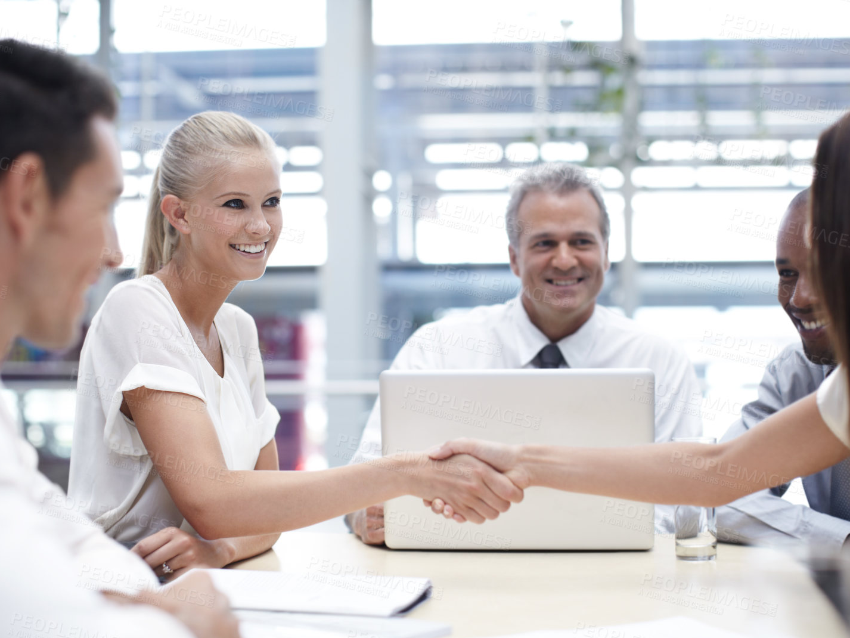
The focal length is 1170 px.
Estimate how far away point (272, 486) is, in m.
1.43
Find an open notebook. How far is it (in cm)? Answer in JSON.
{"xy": [321, 591], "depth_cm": 123.9}
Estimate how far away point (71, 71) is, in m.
0.98
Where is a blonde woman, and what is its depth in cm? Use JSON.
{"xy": [210, 380], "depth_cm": 152.6}
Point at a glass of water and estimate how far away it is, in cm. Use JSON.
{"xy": [695, 520], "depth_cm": 144.7}
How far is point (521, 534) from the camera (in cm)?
146.2
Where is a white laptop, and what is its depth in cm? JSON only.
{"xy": [521, 423], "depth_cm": 143.6}
